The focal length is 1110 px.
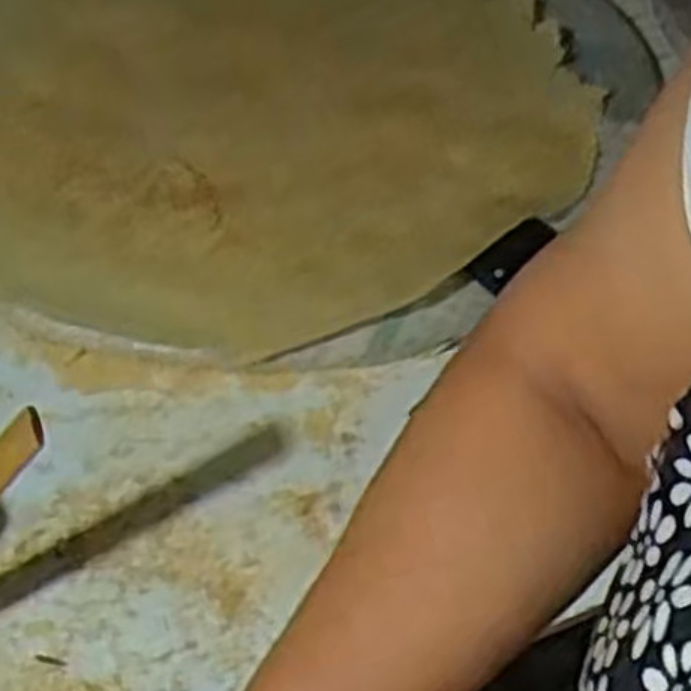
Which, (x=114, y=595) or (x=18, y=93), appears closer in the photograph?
(x=114, y=595)

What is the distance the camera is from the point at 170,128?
1001 millimetres

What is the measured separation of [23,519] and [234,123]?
0.384m

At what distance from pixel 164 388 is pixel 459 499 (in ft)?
1.631

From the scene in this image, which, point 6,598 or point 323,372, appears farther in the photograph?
point 323,372

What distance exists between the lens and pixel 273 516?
2.433 feet

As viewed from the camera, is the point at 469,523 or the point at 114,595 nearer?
the point at 469,523

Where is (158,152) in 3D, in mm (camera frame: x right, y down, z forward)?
(-158, -161, 953)

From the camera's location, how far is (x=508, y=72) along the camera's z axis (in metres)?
1.001

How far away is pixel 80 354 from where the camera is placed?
0.826m

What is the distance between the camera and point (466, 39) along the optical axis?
1034mm

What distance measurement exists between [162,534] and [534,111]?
496 millimetres

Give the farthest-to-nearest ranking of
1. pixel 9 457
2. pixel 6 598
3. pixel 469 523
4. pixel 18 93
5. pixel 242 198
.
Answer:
1. pixel 18 93
2. pixel 242 198
3. pixel 6 598
4. pixel 9 457
5. pixel 469 523

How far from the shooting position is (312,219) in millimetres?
881

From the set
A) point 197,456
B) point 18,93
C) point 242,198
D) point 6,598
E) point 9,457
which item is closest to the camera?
point 9,457

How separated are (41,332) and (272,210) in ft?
0.661

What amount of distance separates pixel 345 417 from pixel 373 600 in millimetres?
449

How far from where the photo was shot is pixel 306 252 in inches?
34.44

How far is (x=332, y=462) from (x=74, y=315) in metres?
0.231

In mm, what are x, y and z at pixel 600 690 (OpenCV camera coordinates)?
(54, 73, 230)

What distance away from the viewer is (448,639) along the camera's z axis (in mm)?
346

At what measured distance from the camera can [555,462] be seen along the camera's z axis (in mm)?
348

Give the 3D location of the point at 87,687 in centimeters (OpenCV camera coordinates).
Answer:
(-15.6, 20.6, 65.5)
